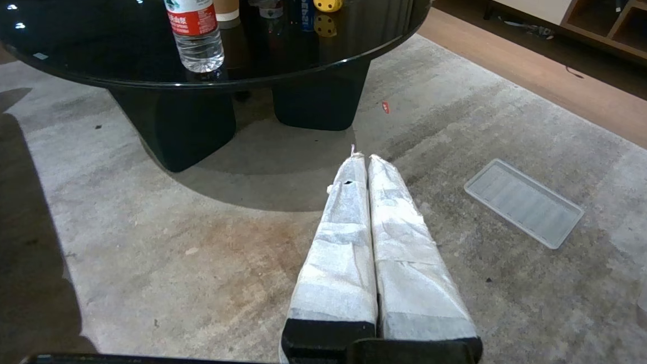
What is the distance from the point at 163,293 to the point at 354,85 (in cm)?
70.1

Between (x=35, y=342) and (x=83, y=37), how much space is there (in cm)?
58.5

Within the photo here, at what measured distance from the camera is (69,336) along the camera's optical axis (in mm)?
707

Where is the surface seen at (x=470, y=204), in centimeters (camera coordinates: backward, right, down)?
(-93.7, 38.9, 6.0)

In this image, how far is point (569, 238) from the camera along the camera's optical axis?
871mm

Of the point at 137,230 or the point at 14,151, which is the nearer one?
the point at 137,230

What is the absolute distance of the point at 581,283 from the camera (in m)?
0.79

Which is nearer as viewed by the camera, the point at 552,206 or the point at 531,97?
the point at 552,206

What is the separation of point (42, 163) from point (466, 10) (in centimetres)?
187.7

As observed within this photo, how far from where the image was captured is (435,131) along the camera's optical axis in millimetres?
1140

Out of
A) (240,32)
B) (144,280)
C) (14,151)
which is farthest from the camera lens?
(14,151)

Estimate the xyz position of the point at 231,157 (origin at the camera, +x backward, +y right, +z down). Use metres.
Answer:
(-1.046, -0.265, -0.071)

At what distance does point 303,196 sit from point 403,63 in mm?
792

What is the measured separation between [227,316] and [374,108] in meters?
0.80

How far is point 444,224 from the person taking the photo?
895 millimetres

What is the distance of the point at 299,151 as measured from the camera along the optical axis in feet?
3.49

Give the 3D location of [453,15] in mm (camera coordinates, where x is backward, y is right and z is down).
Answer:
(-1737, 634, -811)

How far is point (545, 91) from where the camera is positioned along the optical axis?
1325 mm

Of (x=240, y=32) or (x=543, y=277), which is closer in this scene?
(x=240, y=32)

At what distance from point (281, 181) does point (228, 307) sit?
0.36 metres

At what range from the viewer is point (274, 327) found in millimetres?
718

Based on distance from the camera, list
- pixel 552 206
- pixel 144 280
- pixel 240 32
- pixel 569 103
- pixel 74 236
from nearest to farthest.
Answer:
pixel 240 32, pixel 144 280, pixel 74 236, pixel 552 206, pixel 569 103

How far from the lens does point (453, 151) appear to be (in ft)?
3.53
